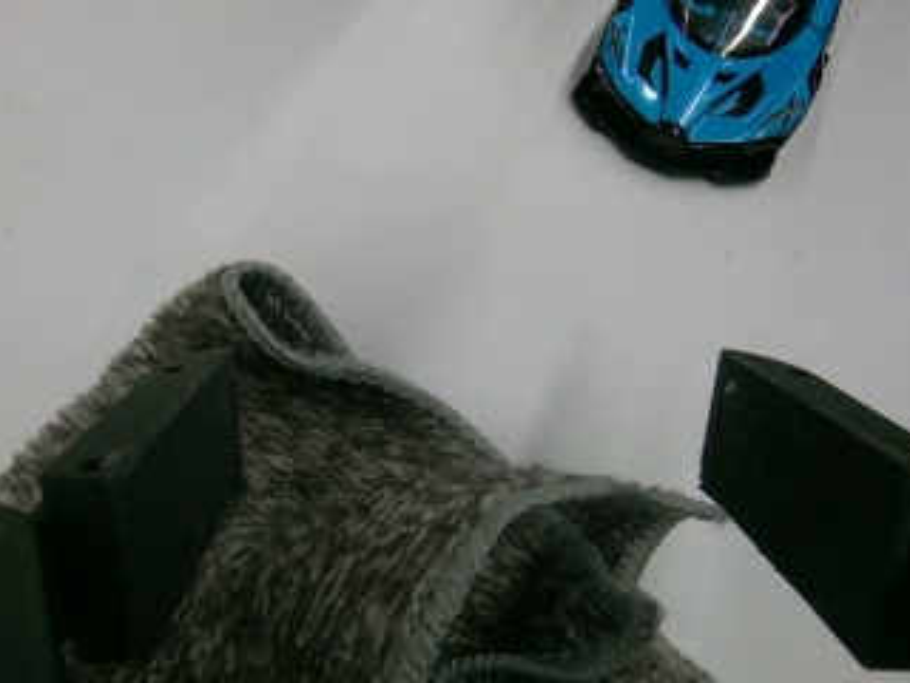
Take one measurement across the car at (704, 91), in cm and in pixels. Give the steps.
Actual size ≈ 7.1 cm
Edge pixels: (573, 91), (814, 91)
Size in pixels = 814 − 573 = 241 px
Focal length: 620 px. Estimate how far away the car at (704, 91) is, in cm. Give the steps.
Depth = focal length × actual size ÷ size in pixels = 620 × 7.1 ÷ 241 = 18.3 cm
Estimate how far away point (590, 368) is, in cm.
16.4
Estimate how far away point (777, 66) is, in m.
0.187
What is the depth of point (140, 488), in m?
0.066
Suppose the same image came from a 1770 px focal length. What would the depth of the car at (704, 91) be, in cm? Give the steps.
Depth = focal length × actual size ÷ size in pixels = 1770 × 7.1 ÷ 241 = 52.1 cm
